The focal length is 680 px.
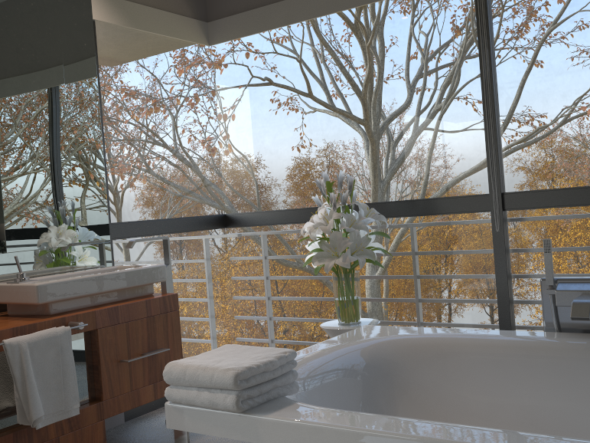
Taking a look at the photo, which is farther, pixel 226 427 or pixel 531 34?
pixel 531 34

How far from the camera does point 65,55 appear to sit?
3473 mm

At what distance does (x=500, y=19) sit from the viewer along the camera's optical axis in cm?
1404

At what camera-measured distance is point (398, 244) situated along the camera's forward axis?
1675 cm

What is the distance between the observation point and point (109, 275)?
313cm

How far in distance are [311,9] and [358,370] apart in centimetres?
220

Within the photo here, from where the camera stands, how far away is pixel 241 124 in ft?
23.1

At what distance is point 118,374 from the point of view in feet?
10.1

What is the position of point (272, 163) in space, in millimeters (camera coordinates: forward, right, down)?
(6788, -222, -579)

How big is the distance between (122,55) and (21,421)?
766cm

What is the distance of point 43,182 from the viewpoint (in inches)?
130

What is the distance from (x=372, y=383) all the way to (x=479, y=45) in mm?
1798

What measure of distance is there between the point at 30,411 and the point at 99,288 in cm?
67

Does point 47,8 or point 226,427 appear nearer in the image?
point 226,427

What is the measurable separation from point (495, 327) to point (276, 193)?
8.24ft

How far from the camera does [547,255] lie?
109 inches

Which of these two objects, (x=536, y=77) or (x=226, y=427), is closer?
(x=226, y=427)

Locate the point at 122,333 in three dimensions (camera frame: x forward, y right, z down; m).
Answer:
(3.09, -0.79, 0.51)

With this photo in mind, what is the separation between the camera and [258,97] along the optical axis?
22.6 ft

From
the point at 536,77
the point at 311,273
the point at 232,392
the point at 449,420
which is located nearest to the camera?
the point at 232,392

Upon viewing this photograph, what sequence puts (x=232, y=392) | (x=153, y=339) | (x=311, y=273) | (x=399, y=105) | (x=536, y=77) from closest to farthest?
(x=232, y=392) → (x=153, y=339) → (x=536, y=77) → (x=399, y=105) → (x=311, y=273)

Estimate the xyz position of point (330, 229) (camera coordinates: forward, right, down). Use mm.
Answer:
(3255, 169, 38)

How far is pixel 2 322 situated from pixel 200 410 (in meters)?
1.20
